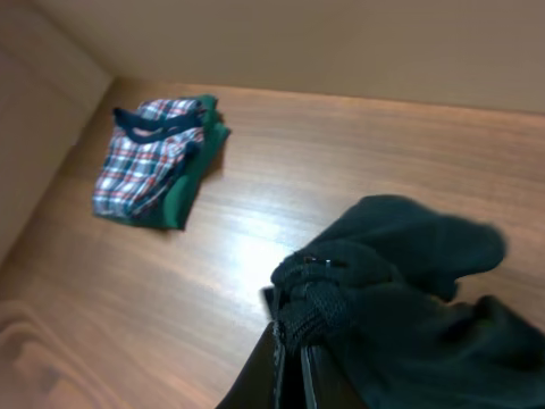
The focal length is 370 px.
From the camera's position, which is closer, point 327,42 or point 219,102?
point 327,42

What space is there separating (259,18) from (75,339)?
61.9 centimetres

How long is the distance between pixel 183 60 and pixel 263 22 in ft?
0.874

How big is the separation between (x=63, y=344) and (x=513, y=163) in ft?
2.573

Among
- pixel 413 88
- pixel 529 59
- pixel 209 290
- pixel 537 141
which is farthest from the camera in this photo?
pixel 209 290

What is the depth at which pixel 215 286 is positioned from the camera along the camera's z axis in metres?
0.587

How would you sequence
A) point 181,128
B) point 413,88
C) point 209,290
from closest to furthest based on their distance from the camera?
point 413,88
point 209,290
point 181,128

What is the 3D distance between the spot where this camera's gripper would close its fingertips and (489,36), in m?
0.449

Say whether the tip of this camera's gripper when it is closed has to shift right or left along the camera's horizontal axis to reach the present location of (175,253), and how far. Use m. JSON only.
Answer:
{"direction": "left", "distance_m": 0.173}

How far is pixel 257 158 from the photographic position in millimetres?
655

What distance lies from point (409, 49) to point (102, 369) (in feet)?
2.209

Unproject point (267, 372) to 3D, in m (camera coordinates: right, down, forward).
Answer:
(-0.001, 0.030, 0.066)

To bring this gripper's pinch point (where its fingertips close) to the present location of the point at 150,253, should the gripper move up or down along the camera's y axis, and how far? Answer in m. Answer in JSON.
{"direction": "down", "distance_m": 0.054}

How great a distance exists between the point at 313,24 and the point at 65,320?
0.664 m

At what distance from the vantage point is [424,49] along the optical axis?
457mm

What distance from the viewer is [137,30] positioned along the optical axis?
70.7cm

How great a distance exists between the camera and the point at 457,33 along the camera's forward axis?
1.354 feet

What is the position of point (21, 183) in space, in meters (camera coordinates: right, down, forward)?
(-0.550, -0.046, 0.845)

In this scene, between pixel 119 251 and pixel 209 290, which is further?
pixel 119 251

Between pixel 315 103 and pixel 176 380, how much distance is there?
49.7cm

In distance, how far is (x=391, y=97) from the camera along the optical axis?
57.7cm

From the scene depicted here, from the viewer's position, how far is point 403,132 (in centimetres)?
55.1

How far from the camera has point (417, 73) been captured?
0.501 meters

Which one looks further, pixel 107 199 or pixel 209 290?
pixel 107 199

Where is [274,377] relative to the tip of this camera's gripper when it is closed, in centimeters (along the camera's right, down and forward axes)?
(-0.6, -0.4, -3.0)

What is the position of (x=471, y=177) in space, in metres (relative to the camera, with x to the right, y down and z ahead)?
(0.271, -0.036, 0.479)

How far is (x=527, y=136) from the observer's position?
1.534 feet
